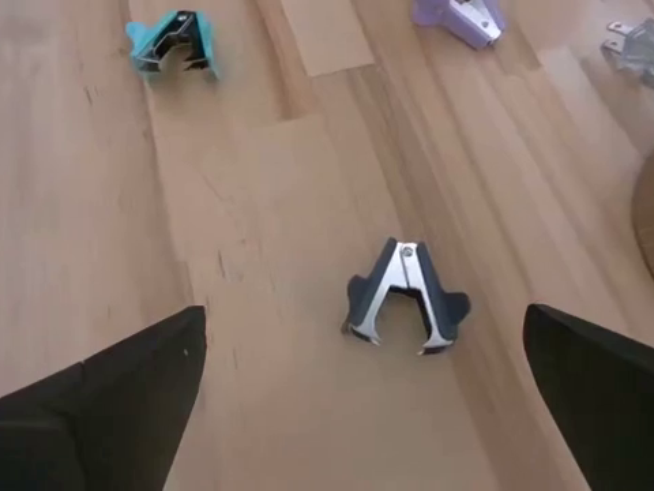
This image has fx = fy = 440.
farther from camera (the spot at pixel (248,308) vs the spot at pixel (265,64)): The spot at pixel (265,64)
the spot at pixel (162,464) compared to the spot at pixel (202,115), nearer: The spot at pixel (162,464)
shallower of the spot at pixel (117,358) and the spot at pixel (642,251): The spot at pixel (117,358)
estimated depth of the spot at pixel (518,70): 26 cm
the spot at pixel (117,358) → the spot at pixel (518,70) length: 27 cm
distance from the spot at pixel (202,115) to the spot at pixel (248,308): 12 cm
